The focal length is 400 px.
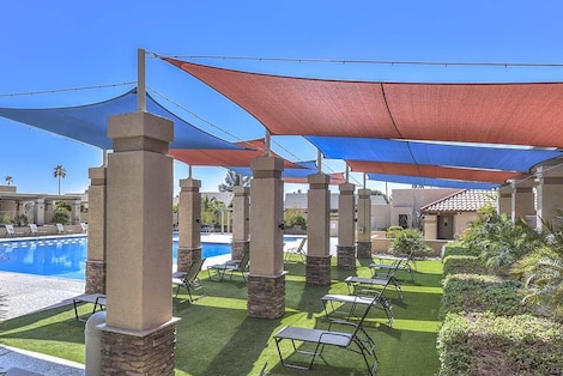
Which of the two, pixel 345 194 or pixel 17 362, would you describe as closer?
pixel 17 362

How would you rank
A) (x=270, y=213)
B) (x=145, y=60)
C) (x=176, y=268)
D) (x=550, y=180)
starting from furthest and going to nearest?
(x=176, y=268) > (x=550, y=180) > (x=270, y=213) > (x=145, y=60)

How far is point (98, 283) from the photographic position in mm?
9920

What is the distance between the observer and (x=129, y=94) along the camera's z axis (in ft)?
23.5

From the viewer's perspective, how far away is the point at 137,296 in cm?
456

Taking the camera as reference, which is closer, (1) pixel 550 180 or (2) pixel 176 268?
(1) pixel 550 180

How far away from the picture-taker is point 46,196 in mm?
34373

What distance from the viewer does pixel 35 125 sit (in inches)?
362

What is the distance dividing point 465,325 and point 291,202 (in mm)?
40251

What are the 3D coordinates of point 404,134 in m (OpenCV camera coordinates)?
(2.51, -1.09, 8.42)

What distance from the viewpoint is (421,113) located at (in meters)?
6.59

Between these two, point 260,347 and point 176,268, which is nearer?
point 260,347

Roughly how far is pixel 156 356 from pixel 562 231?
17.6 ft

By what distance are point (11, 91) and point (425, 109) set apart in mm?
7017

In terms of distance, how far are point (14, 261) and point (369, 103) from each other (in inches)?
763

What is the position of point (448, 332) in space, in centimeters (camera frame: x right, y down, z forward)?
(171, 149, 414)

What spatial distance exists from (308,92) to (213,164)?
1005 centimetres

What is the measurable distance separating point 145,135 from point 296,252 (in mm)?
13332

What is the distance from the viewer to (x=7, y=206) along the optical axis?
35.1 metres

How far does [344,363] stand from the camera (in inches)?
230

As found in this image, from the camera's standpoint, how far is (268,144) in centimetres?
903

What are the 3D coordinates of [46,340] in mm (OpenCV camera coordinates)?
(-3966, 2571, 6490)

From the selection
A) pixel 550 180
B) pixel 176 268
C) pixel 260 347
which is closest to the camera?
pixel 260 347
